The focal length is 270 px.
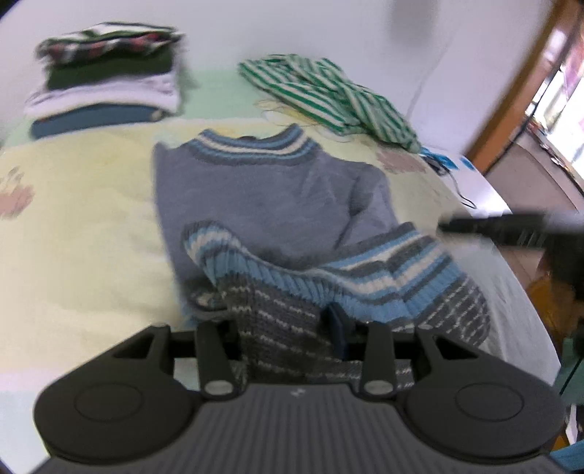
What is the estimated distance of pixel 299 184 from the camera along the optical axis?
298 mm

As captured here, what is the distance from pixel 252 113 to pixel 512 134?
1581 mm

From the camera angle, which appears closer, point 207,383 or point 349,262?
point 207,383

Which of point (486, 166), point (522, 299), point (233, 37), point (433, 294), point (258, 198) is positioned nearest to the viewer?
point (433, 294)

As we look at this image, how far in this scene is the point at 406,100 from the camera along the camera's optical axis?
788mm

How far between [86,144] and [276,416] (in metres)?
0.378

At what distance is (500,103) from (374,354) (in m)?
1.551

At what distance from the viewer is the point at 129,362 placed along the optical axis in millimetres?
62

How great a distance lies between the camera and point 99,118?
0.270m

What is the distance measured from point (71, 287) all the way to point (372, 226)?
27.8 centimetres

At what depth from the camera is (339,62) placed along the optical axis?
0.598 metres

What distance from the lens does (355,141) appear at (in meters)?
0.455

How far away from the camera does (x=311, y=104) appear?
1.461 ft

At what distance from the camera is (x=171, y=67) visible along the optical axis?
0.285 metres

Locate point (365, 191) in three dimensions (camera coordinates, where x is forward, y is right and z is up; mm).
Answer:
(300, 75, 59)

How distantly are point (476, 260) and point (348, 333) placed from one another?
346mm

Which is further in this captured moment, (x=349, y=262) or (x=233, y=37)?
(x=233, y=37)

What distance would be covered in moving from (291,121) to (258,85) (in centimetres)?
14.9

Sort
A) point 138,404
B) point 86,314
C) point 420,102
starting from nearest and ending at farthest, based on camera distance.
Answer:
1. point 138,404
2. point 86,314
3. point 420,102

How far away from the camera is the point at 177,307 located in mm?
184

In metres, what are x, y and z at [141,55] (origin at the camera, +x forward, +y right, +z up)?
(0.239, -0.200, 0.238)

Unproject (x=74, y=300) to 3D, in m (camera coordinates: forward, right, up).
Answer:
(0.153, -0.174, -0.044)

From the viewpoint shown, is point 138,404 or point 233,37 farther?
point 233,37
